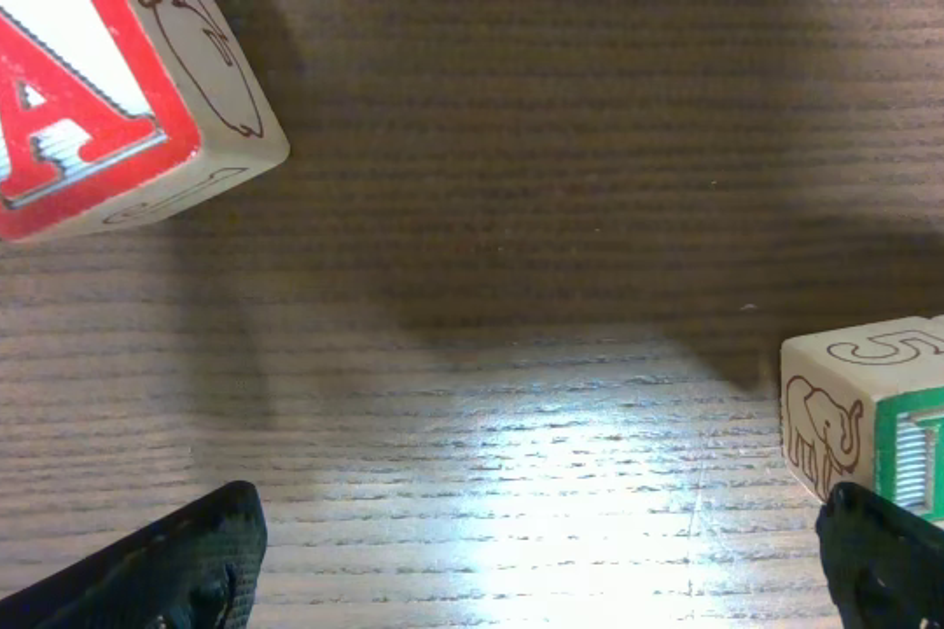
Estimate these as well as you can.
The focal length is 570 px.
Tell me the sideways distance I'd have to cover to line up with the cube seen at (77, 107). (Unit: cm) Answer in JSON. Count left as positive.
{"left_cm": 5.4}
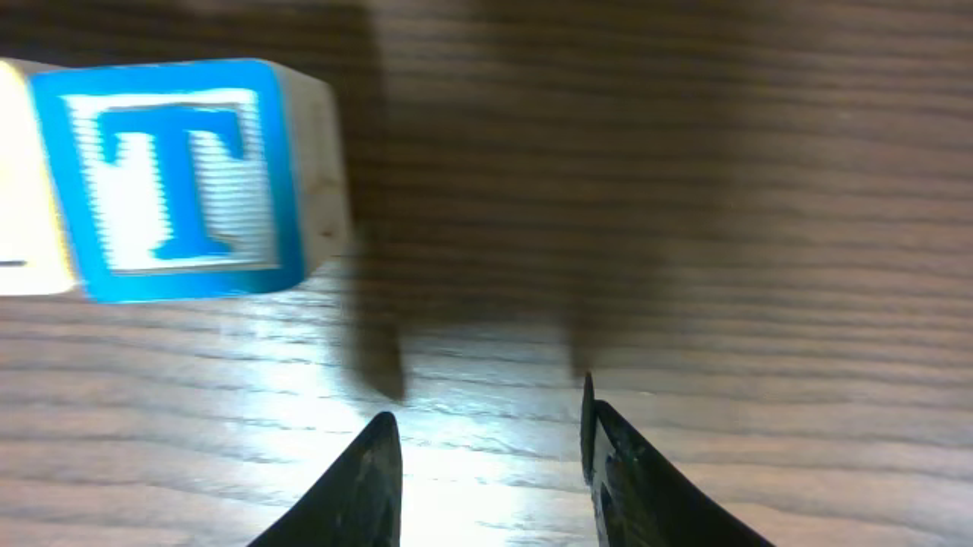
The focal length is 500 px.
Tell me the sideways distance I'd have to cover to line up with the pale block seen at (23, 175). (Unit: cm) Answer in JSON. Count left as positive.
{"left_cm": 5.7}
